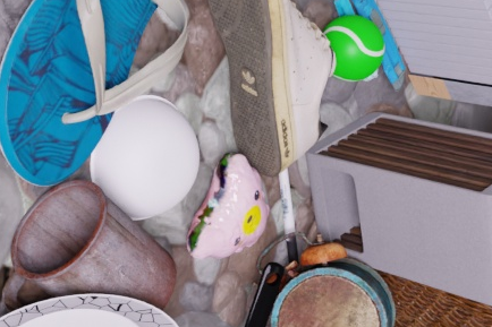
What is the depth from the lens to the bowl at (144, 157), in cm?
88.7
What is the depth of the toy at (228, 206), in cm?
96.0
